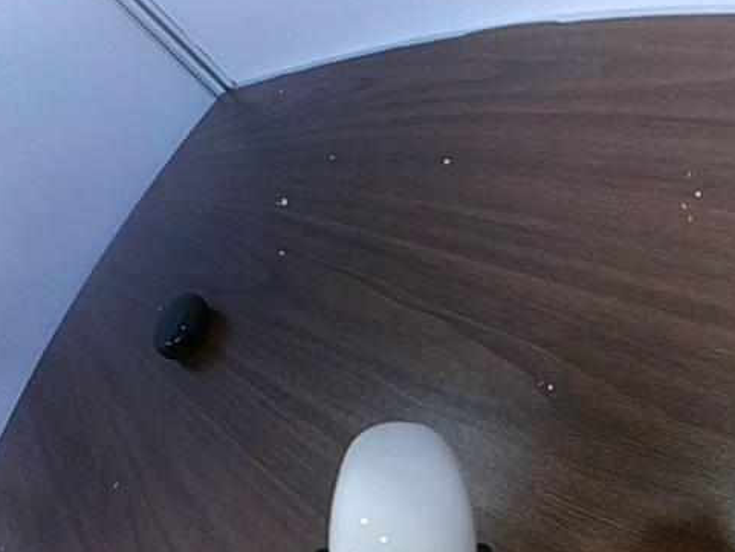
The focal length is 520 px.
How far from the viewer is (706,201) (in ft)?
0.576

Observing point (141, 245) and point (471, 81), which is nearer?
point (471, 81)

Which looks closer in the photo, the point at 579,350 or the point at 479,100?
the point at 579,350

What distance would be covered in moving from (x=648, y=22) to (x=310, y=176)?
0.253m

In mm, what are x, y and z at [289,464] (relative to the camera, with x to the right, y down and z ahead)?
(-37, 88, 231)

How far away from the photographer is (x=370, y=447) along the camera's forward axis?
8.1 cm

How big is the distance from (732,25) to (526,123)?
137 millimetres

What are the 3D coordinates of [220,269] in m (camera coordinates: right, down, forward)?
(-0.109, -0.005, 0.377)

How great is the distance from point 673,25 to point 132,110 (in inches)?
26.31

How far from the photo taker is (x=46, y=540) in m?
0.337

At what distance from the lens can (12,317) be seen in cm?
58.9

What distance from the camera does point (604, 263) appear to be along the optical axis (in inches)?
7.53

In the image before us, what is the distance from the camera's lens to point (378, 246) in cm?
28.1

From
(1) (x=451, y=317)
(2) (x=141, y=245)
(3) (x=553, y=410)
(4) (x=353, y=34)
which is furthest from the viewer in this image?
(2) (x=141, y=245)

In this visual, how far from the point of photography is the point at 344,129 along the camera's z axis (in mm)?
386

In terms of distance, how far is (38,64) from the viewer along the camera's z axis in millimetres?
561

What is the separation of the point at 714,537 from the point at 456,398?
111 millimetres

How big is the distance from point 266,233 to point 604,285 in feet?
0.804

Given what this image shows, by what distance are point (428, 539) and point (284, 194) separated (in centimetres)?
34.1

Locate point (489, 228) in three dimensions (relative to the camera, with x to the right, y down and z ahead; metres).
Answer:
(0.057, -0.022, 0.239)

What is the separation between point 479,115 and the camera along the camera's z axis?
29.5cm

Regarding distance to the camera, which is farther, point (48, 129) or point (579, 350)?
point (48, 129)

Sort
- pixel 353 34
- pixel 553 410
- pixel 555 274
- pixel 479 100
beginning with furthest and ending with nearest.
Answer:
pixel 353 34 → pixel 479 100 → pixel 555 274 → pixel 553 410
